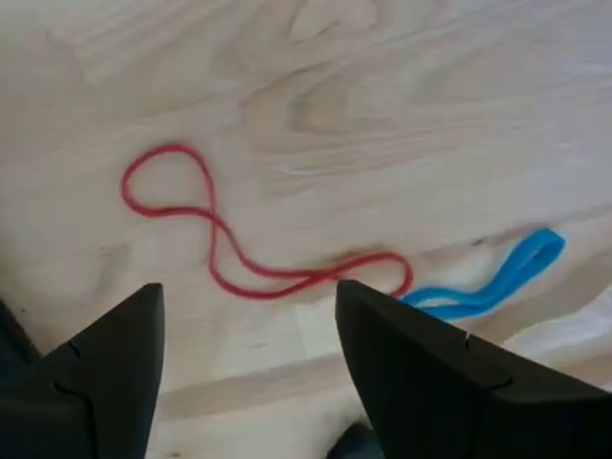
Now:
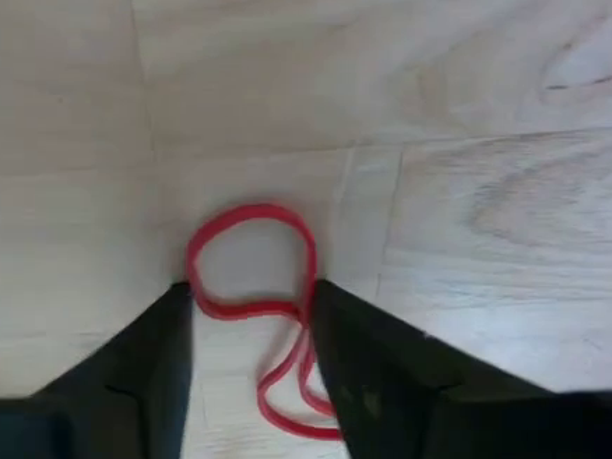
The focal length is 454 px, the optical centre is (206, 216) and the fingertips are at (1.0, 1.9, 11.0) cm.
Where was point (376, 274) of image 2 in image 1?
[252, 172]
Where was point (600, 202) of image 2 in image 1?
[365, 98]
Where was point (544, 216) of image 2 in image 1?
[336, 114]
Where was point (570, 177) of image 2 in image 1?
[337, 88]
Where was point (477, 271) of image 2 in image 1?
[314, 157]
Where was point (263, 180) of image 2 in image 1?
[162, 130]
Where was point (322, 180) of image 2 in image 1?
[196, 122]
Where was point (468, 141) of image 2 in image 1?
[267, 82]
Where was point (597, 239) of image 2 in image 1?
[375, 121]
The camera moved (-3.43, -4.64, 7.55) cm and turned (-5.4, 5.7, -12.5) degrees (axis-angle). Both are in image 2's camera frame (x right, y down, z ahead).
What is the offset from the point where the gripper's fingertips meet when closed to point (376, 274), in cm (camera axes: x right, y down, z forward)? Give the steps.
Same point in image 1: (252, 172)
Lens distortion: small
With the camera's turn undone = (252, 172) rotated by (5.4, -5.7, 12.5) degrees = (220, 135)
Disparity in x = 220 - 376 = -156 px
Pixels from centre = 220 - 206 = 14 px
Depth = (focal length * move right - pixels from centre * move ahead) / disparity = (454 * (-3.43) - 14 * 7.55) / (-156) = (-1557.22 - 105.7) / (-156) = -1662.92 / (-156) = 10.7 cm
Right of the camera = (x - centre x) * depth / focal length = (376 - 206) * 10.7 / 454 = 4.0 cm
Down from the camera = (y - centre y) * depth / focal length = (274 - 216) * 10.7 / 454 = 1.4 cm
Offset = (right, down, depth) - fingertips = (4.0, 1.4, 10.7) - (1.0, 1.9, 11.0) = (3.0, -0.5, -0.3) cm
Is that point where the fingertips would close? maybe
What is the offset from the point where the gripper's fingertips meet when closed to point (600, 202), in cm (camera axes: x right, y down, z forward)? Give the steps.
Same point in image 1: (365, 98)
Lens distortion: small
With the camera's turn undone = (365, 98) rotated by (5.4, -5.7, 12.5) degrees = (345, 89)
Disparity in x = 345 - 600 = -255 px
Pixels from centre = 345 - 206 = 139 px
Depth = (focal length * move right - pixels from centre * move ahead) / disparity = (454 * (-3.43) - 139 * 7.55) / (-255) = (-1557.22 - 1049.45) / (-255) = -2606.67 / (-255) = 10.2 cm
Right of the camera = (x - centre x) * depth / focal length = (600 - 206) * 10.2 / 454 = 8.9 cm
Down from the camera = (y - centre y) * depth / focal length = (202 - 216) * 10.2 / 454 = -0.3 cm
Offset = (right, down, depth) - fingertips = (8.9, -0.3, 10.2) - (1.0, 1.9, 11.0) = (7.9, -2.2, -0.8) cm
Is that point where the fingertips would close? no
